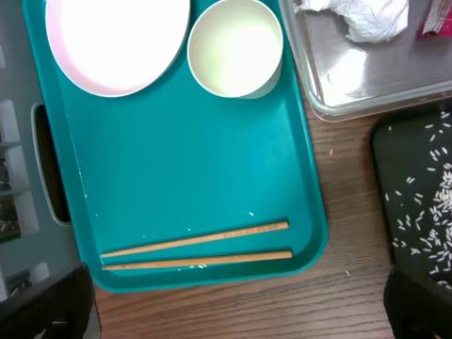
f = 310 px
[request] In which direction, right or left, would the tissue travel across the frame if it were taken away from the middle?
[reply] right
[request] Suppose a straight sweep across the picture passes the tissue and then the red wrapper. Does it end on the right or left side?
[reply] right
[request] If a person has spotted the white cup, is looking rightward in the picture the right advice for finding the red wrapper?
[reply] yes
